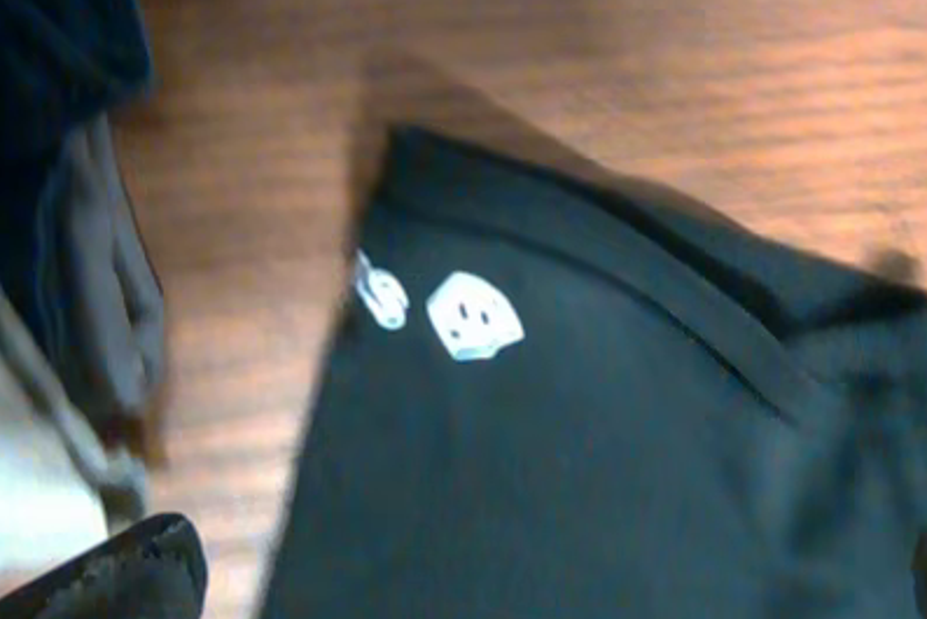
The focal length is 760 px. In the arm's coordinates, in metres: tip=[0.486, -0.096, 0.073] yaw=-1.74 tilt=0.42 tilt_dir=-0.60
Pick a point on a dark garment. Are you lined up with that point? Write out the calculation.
Dark garment: pixel (8, 47)
Going straight down, the gripper lands at: (494, 403)
Offset right in the picture ≈ -0.080 m
Offset up in the picture ≈ 0.068 m
Picture right, in the arm's axes = (cos(yaw), sin(yaw)) = (cos(-1.74), sin(-1.74)) = (-0.168, -0.986)
Picture up, in the arm's axes = (-sin(yaw), cos(yaw)) = (0.986, -0.168)
Move = offset right * picture right + offset up * picture up = -0.080 * (-0.168, -0.986) + 0.068 * (0.986, -0.168) = (0.080, 0.067) m
Goal = tip + move = (0.486, -0.096) + (0.080, 0.067) = (0.566, -0.029) m
Length of the move = sqrt(0.080^2 + 0.067^2) = 0.104 m
Lined up (within 0.02 m)? 0.104 >= 0.02, so no
